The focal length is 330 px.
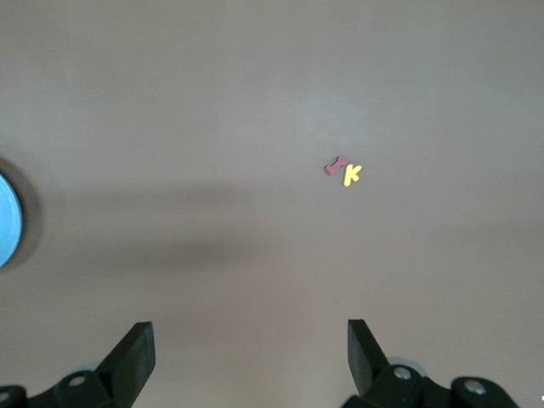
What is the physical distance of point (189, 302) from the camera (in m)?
0.533

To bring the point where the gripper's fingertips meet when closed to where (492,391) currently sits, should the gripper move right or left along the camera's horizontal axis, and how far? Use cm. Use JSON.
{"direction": "right", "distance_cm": 7.3}

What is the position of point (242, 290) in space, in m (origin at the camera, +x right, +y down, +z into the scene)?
(-0.051, 0.138, 0.533)

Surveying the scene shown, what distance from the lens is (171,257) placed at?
518 mm

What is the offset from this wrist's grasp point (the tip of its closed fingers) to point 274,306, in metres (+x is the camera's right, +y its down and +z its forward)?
(0.011, 0.106, 0.377)

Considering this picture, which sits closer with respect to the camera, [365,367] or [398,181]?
[365,367]

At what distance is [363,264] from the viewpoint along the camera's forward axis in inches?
20.98

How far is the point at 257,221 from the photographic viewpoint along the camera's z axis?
1.686 feet

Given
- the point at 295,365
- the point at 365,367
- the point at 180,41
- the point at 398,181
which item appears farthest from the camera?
the point at 295,365

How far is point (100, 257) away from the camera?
0.515 meters

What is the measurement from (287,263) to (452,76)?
0.377m

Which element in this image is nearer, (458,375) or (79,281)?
(79,281)

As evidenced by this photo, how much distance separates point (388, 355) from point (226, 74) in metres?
0.529

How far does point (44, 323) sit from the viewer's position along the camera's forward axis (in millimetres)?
531

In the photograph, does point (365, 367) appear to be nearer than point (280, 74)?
Yes

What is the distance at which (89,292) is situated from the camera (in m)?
0.524

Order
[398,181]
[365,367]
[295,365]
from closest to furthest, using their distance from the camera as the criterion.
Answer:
[365,367]
[398,181]
[295,365]

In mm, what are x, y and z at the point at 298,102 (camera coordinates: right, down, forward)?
(36, -151, 483)

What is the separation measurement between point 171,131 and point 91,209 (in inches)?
6.83

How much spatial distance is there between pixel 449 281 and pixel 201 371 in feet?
1.453

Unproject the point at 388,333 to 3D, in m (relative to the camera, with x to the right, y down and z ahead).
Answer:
(0.194, 0.218, 0.556)

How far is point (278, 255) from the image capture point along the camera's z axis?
525 mm

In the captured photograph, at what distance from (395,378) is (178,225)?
449mm

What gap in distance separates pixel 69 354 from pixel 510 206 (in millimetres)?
763

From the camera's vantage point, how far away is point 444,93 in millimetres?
488

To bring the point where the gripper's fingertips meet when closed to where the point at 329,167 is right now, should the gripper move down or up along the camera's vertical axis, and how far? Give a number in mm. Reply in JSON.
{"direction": "up", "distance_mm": 118}

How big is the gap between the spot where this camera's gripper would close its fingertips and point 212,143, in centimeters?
36.7
